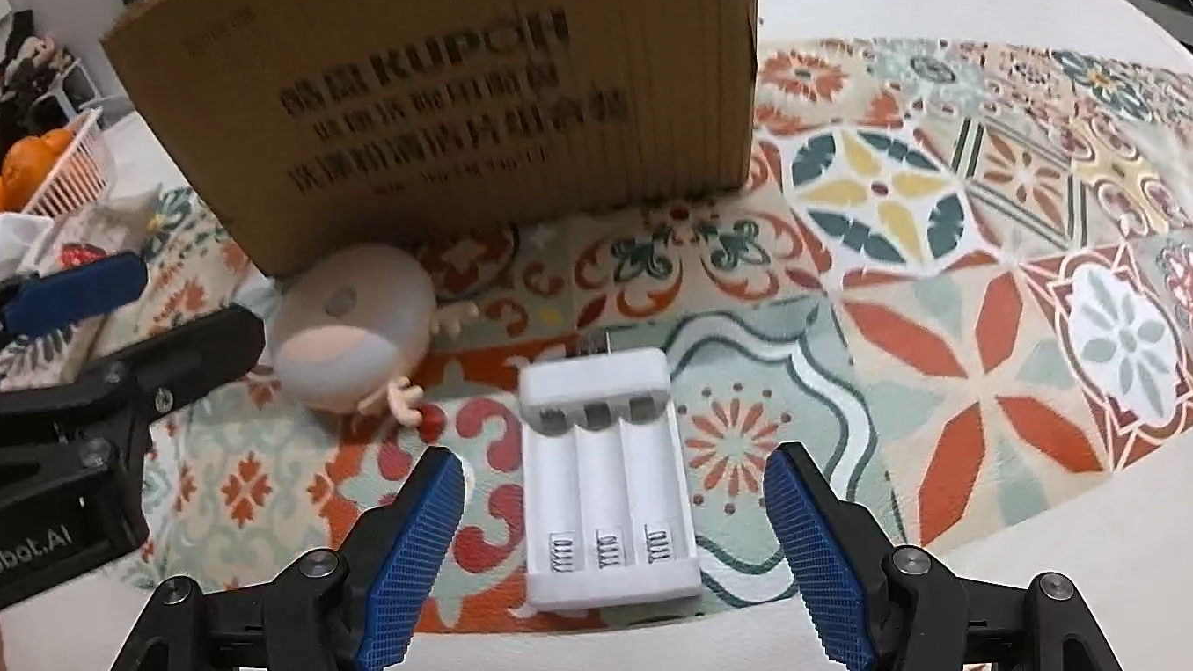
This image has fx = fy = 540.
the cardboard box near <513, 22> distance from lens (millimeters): 146
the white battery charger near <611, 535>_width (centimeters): 5
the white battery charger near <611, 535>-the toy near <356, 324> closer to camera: white battery charger
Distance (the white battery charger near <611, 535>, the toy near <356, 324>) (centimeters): 11
